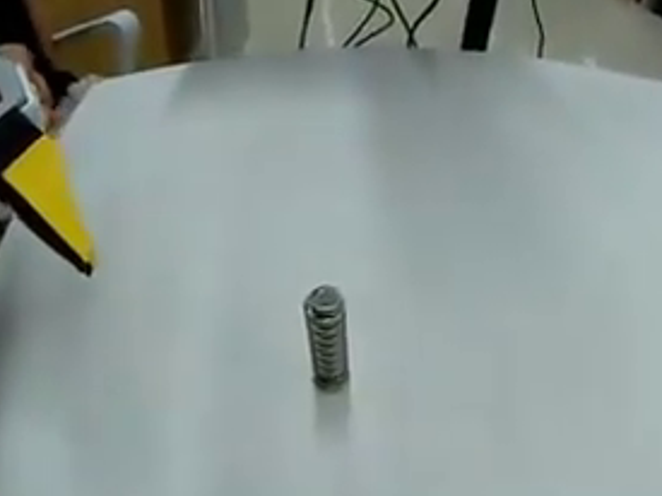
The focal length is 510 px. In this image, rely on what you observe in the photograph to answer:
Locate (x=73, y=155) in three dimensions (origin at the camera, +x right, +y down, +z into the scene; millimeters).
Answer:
(-218, -90, 391)

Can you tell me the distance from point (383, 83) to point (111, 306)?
299 mm

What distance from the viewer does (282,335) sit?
9.87 inches

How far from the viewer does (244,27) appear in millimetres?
2439

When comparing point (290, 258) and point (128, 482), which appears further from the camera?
point (290, 258)

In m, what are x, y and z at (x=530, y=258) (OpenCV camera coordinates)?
(0.117, 0.003, 0.286)

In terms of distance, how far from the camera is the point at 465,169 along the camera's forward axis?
349 mm

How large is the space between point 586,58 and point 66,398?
299.7cm

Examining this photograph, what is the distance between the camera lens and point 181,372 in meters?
0.24

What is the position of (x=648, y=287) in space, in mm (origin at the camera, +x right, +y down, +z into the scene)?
(194, 16, 272)

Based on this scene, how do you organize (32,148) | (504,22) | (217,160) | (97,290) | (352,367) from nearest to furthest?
(32,148) → (352,367) → (97,290) → (217,160) → (504,22)

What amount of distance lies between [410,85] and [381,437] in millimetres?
331

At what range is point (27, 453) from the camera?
0.683 feet

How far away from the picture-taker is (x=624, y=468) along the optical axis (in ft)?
0.62

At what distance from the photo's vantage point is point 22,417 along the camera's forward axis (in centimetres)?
22.3

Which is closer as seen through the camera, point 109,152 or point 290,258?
point 290,258

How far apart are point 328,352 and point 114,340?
0.411 feet

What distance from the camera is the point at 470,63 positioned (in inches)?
19.12

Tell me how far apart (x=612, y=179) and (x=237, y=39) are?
2330 millimetres

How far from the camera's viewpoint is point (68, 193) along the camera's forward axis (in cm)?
15.0

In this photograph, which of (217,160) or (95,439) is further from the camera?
(217,160)

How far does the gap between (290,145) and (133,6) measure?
1.88 m

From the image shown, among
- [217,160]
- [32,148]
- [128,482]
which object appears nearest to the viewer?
[32,148]
